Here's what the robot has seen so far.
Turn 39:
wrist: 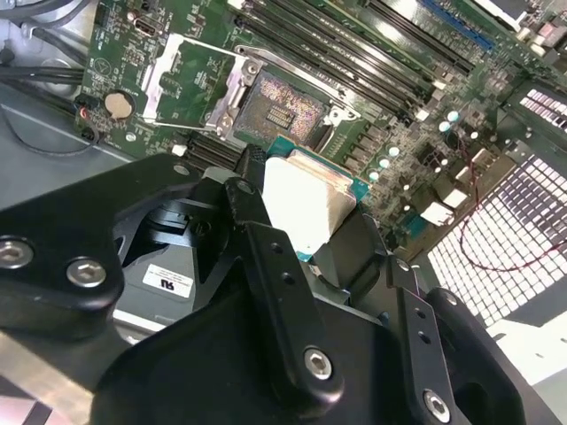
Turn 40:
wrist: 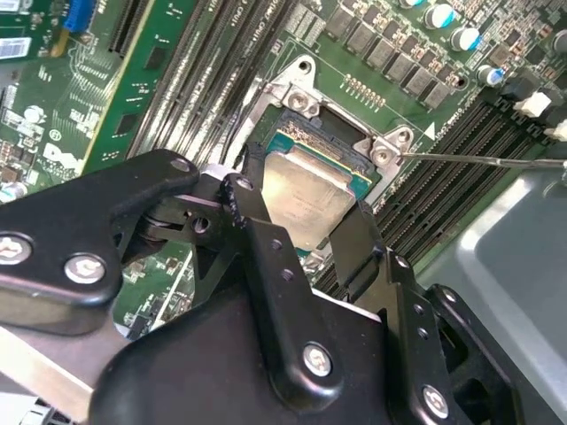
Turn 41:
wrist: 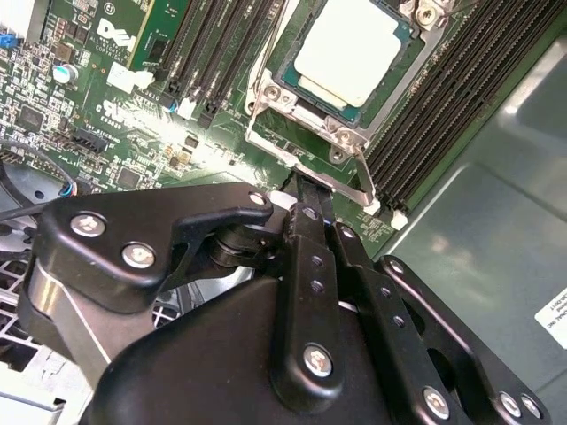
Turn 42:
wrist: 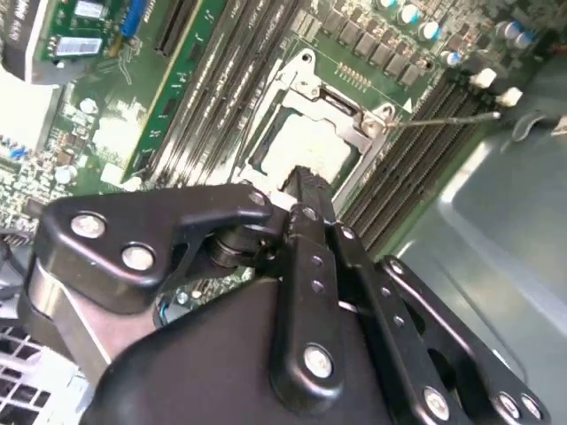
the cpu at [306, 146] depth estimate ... 8 inches
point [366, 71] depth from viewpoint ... 8 inches
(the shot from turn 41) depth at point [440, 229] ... 8 inches
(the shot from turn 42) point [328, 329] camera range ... 3 inches
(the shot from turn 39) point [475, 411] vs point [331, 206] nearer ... point [475, 411]
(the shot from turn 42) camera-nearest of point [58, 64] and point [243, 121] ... point [58, 64]
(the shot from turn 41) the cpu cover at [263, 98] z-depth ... 7 inches
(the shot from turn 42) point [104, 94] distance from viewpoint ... 8 inches
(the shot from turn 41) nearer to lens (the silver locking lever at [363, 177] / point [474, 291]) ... point [474, 291]
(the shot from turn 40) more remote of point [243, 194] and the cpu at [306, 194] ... the cpu at [306, 194]
